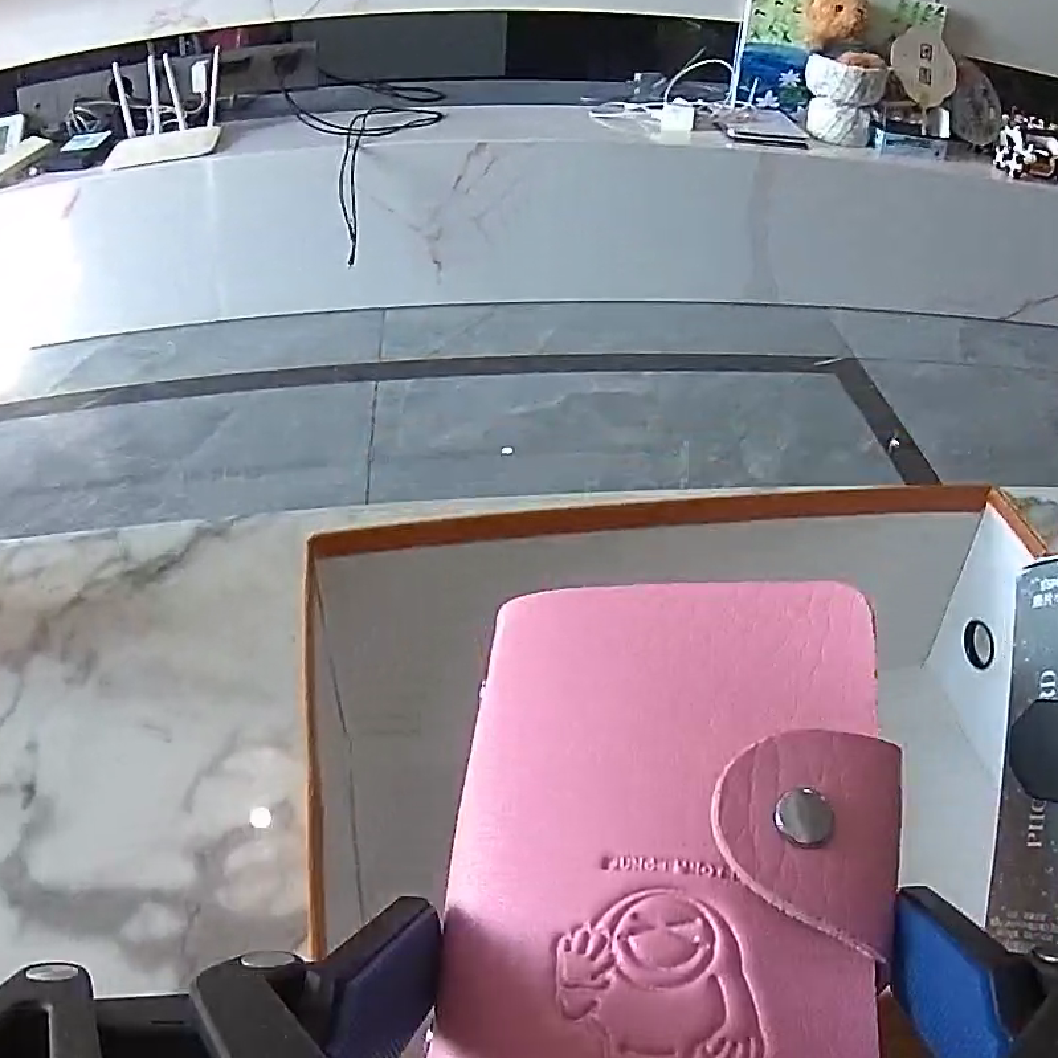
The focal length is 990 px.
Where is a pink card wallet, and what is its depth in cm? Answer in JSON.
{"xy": [668, 850], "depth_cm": 14.1}
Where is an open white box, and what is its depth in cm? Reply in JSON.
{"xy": [641, 546], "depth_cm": 39.1}
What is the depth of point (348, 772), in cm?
40.5
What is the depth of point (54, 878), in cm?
35.9
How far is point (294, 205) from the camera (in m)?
1.402
